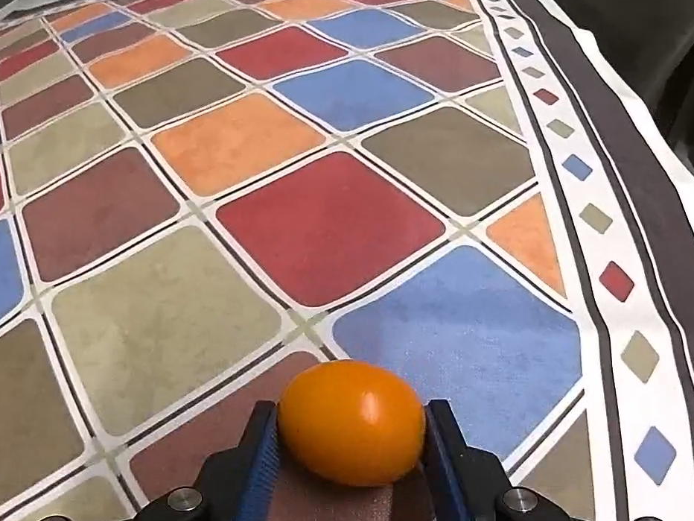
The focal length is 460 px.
Prompt: Does a 8.6cm opening suffice to grasp the orange across its width?
[A] No
[B] Yes
Response: B

